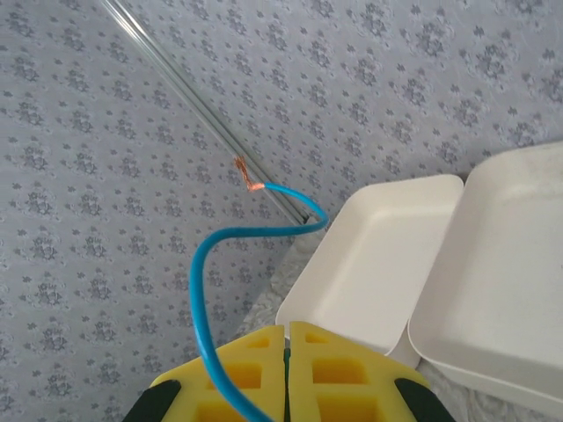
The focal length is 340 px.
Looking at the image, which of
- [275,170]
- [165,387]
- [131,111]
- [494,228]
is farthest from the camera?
[275,170]

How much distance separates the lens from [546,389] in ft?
1.176

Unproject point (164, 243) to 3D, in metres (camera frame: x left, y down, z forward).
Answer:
(0.271, 0.075, 0.789)

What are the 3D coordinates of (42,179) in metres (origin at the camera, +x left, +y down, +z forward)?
(0.464, -0.061, 0.657)

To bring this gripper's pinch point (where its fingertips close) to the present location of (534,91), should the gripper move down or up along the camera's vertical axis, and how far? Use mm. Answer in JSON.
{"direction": "up", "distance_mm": 198}

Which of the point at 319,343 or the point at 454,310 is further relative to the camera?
the point at 454,310

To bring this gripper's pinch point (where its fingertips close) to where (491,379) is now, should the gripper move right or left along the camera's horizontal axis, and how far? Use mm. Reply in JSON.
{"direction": "right", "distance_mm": 203}

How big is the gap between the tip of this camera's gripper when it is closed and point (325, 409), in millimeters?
35

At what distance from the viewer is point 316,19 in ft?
1.799

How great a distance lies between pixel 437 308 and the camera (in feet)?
1.530

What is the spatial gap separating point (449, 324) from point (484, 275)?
93 millimetres

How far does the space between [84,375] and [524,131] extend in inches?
34.88

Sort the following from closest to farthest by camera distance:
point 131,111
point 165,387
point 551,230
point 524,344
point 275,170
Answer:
point 165,387 < point 524,344 < point 551,230 < point 131,111 < point 275,170

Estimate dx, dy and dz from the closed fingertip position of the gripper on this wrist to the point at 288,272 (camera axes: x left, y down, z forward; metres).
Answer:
(-0.014, 0.114, 0.744)

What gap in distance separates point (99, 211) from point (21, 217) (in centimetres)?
13.2

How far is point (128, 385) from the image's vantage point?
28.14 inches

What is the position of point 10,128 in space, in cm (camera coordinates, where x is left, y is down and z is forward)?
(50.8, -15.4, 63.4)

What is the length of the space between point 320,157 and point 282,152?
0.357ft

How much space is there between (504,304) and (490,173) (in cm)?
22.0

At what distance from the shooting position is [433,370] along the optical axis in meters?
0.451

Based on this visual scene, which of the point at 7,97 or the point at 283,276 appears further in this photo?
the point at 283,276

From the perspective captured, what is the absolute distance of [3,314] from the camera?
0.603 meters

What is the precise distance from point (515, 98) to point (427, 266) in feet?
0.928

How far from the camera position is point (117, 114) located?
2.461 feet

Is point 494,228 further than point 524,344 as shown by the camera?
Yes

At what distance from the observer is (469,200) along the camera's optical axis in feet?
1.765

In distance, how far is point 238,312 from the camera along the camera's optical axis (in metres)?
0.888
